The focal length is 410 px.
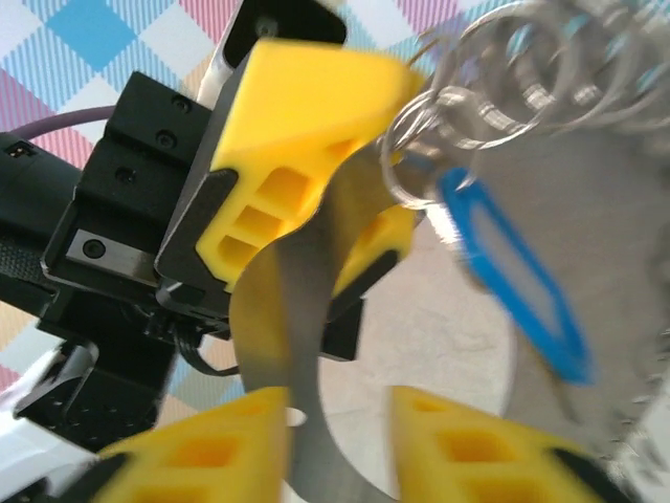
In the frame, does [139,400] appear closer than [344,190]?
No

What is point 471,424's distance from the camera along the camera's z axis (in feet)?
0.232

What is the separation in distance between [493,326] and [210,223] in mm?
573

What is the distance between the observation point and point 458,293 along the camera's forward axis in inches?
26.57

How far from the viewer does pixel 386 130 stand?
73 mm

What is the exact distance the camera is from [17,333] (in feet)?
1.922

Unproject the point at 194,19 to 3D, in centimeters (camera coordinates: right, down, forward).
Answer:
(-22.6, -38.8, 67.8)

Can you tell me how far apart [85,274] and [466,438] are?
11.2cm

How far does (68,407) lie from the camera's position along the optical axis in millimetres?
205

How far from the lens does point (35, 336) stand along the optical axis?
0.597 m

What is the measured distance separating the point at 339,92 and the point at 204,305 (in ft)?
0.219

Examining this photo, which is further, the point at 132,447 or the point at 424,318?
the point at 424,318

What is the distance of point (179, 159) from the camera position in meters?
0.128

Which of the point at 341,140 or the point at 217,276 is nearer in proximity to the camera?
the point at 341,140

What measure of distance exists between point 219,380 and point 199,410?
0.066m

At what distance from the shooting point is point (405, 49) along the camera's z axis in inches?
23.67

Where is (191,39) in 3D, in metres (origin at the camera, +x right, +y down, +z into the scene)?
(-0.232, -0.356, 0.680)

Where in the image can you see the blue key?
[513,283]
